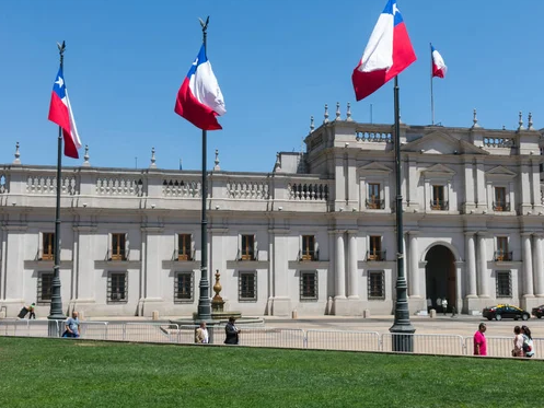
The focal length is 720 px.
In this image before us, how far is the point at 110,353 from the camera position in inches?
906

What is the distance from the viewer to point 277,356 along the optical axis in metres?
22.2

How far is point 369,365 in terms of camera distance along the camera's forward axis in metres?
19.8

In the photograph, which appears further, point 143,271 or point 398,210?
point 143,271

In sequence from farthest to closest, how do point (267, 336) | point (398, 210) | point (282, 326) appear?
point (282, 326) → point (267, 336) → point (398, 210)

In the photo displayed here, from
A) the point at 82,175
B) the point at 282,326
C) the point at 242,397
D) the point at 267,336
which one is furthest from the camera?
the point at 82,175

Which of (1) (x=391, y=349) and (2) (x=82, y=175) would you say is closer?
(1) (x=391, y=349)

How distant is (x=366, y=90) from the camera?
23.6 m

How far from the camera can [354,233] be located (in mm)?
55888

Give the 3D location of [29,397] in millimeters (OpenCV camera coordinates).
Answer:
(-4983, 3974, 14814)

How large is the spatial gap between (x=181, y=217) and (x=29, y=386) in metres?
37.5

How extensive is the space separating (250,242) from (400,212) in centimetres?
3203

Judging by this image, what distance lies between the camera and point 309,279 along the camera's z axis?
55.4 m

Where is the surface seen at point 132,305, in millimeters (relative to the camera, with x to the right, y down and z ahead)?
(-10053, 7365, 52039)

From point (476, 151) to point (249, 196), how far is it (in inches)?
758

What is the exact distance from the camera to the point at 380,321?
161 ft

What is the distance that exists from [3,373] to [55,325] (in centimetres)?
1218

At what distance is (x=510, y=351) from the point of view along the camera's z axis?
25.2m

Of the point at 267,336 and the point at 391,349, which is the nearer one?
the point at 391,349

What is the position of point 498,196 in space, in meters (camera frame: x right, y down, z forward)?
(19.08, -0.64, 59.81)

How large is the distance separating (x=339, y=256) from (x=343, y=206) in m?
3.94

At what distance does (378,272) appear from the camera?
5633 centimetres

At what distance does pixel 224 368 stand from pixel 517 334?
9140mm
